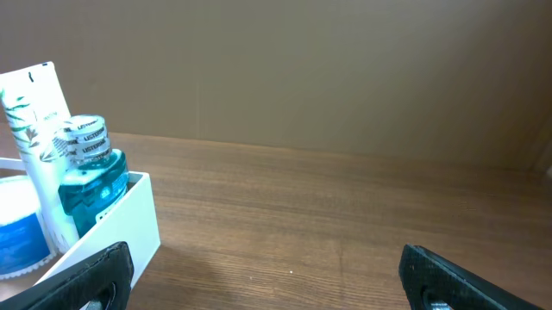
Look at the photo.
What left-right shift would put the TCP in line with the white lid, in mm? left 254 millimeters
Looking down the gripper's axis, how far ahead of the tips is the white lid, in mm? about 158 millimeters
